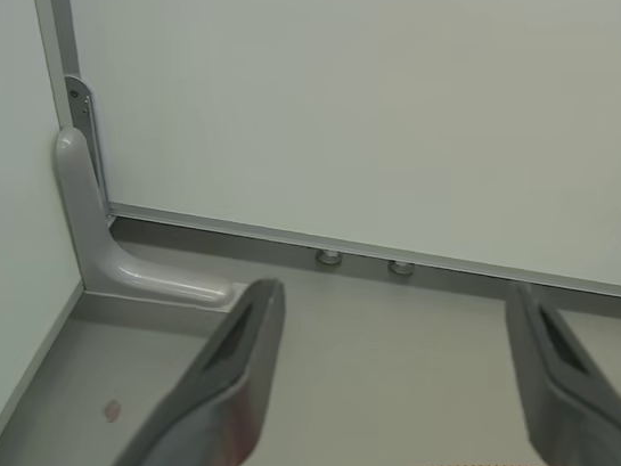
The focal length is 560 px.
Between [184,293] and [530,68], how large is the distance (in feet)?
1.399

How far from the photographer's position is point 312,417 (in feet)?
1.963

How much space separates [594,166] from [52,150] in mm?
549

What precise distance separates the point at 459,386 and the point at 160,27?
1.665ft

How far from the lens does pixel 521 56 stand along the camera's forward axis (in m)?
0.537

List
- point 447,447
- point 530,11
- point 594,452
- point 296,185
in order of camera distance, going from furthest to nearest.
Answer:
point 296,185, point 447,447, point 530,11, point 594,452

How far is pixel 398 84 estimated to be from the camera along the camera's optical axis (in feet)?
1.876

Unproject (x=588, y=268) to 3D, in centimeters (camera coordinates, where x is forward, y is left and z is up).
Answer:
(69.4, -36.9, -4.6)

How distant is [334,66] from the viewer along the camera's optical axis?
0.568m

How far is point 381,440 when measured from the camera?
0.584 meters

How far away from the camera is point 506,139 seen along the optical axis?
595 millimetres

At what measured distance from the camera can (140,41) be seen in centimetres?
57.4

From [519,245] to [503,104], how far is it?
0.655 feet

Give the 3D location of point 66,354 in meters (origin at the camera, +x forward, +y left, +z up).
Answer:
(0.635, 0.264, -0.135)

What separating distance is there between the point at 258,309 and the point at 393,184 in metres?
0.562

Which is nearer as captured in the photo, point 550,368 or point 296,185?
point 550,368

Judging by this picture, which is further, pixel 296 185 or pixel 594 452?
pixel 296 185

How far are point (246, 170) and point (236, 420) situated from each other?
0.583 metres

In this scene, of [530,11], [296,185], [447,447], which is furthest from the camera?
[296,185]

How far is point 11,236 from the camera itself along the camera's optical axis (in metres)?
0.463

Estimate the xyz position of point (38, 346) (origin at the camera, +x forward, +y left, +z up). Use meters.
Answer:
(0.531, 0.246, -0.105)

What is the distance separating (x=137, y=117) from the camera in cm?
62.8

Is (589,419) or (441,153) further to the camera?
(441,153)
